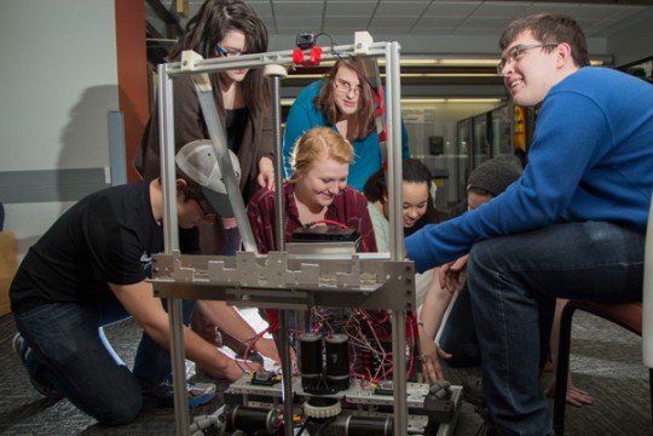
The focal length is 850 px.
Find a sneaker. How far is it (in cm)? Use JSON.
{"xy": [168, 394], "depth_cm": 273.2}
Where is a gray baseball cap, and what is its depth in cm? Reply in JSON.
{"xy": [208, 173], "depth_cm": 222.4}
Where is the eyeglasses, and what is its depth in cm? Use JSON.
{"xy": [518, 53], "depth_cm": 220.0}
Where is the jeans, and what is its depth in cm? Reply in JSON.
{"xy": [91, 359], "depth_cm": 256.9}
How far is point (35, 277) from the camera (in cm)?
257.9
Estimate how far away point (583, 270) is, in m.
1.985
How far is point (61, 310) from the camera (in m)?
2.575
